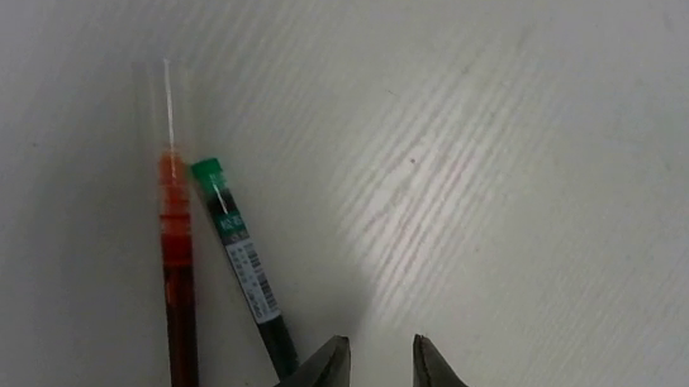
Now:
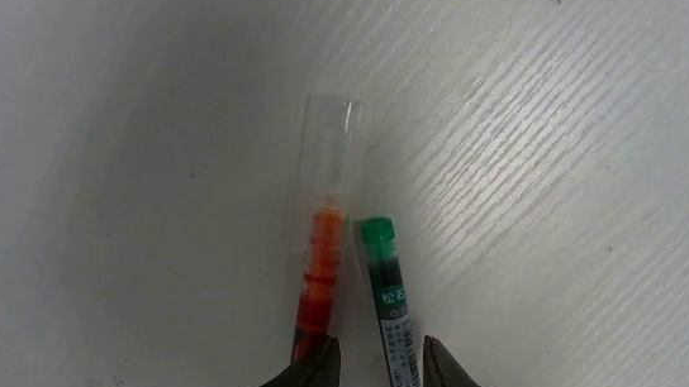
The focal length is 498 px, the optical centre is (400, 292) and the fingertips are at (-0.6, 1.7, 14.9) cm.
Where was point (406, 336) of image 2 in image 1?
[251, 258]
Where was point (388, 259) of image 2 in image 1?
[219, 191]
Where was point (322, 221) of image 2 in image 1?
[165, 164]
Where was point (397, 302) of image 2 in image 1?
[235, 228]
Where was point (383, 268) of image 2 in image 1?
[216, 200]
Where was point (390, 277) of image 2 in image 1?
[224, 205]
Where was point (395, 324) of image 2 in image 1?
[238, 247]
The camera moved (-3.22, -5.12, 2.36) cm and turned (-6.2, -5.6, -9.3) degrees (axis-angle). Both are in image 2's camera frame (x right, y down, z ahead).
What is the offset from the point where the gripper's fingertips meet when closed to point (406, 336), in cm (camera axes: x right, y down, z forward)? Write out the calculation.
Match in image 1: (251, 258)
Lens distortion: small
Without the rotation = (251, 258) rotated by (6.2, 5.6, 9.3) degrees = (312, 185)
Shift in y = 185 − 336 = -151 px
Pixels from centre = 185 − 292 = -107 px
Depth = (focal length × move down − pixels from centre × move ahead) ÷ shift = (498 × (-5.12) − (-107) × 2.36) ÷ (-151) = (-2549.76 − (-252.52)) ÷ (-151) = -2297.24 ÷ (-151) = 15.2 cm
Right of the camera = (x − centre x) × depth ÷ focal length = (406 − 400) × 15.2 ÷ 498 = 0.2 cm
Down from the camera = (y − centre y) × depth ÷ focal length = (336 − 292) × 15.2 ÷ 498 = 1.3 cm
Offset = (right, down, depth) − fingertips = (0.2, 1.3, 15.2) − (-0.6, 1.7, 14.9) = (0.8, -0.4, 0.3) cm
Is that point where the fingertips would close? yes
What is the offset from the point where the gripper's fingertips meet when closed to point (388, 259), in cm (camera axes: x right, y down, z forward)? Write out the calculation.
Match in image 1: (219, 191)
Lens distortion: small
Without the rotation = (219, 191) rotated by (6.2, 5.6, 9.3) degrees = (290, 113)
Shift in y = 113 − 259 = -146 px
Pixels from centre = 113 − 292 = -179 px
Depth = (focal length × move down − pixels from centre × move ahead) ÷ shift = (498 × (-5.12) − (-179) × 2.36) ÷ (-146) = (-2549.76 − (-422.44)) ÷ (-146) = -2127.32 ÷ (-146) = 14.6 cm
Right of the camera = (x − centre x) × depth ÷ focal length = (388 − 400) × 14.6 ÷ 498 = -0.4 cm
Down from the camera = (y − centre y) × depth ÷ focal length = (259 − 292) × 14.6 ÷ 498 = -1.0 cm
Offset = (right, down, depth) − fingertips = (-0.4, -1.0, 14.6) − (-0.6, 1.7, 14.9) = (0.2, -2.7, -0.3) cm
Is that point where the fingertips would close? no
